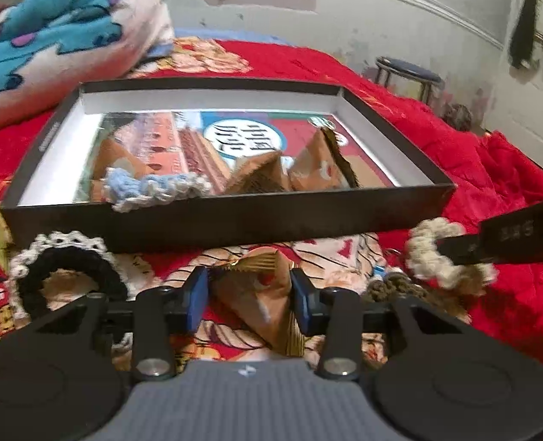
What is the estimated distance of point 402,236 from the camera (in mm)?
230

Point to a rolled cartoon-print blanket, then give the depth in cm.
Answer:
(16,24), 23.0 cm

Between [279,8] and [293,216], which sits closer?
[293,216]

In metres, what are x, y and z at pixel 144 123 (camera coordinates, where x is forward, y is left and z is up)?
(0.287, 0.125, 0.095)

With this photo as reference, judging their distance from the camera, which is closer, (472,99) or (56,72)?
(56,72)

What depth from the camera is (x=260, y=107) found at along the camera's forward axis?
0.35 metres

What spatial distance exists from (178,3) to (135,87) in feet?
2.94

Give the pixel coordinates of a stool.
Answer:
(408,75)

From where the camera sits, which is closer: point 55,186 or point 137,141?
point 55,186

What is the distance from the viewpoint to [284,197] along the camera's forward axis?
18.1 centimetres

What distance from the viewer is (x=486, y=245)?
13.6cm

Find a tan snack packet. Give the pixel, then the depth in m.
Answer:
[252,298], 0.136 m

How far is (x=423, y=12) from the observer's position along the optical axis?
138.0cm

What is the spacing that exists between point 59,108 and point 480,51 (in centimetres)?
266.1

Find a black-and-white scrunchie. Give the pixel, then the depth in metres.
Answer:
(68, 272), 0.148 metres

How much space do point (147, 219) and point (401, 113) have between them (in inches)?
16.56

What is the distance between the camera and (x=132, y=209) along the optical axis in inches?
5.86

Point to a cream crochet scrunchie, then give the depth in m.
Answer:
[422, 251], 0.195 m

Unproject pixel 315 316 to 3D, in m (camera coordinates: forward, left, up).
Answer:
(0.099, -0.014, -0.031)

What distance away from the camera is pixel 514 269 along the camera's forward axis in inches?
8.20

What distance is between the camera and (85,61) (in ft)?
0.97

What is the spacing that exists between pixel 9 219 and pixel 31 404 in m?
0.15

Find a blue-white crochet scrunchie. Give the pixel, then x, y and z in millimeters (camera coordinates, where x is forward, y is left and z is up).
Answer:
(153, 189), at (149, 58, 15)
